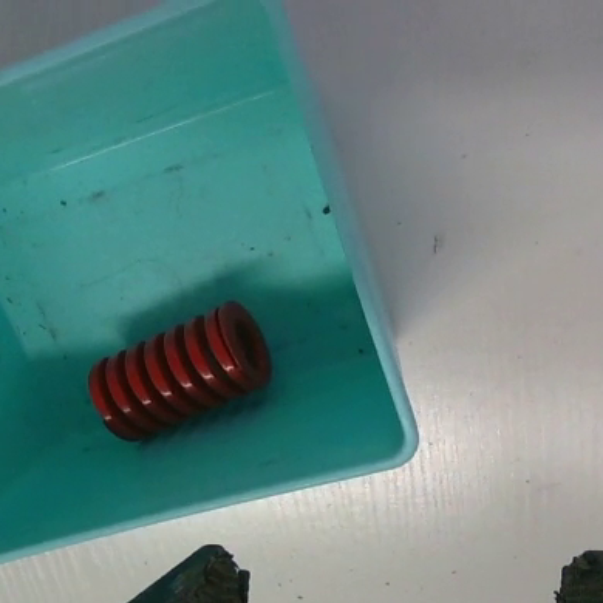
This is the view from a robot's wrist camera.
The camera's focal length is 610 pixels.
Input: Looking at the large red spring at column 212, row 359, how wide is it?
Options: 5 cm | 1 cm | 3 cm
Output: 3 cm
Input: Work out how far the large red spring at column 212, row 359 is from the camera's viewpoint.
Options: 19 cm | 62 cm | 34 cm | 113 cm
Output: 19 cm
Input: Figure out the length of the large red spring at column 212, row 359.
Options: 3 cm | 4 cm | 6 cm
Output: 6 cm
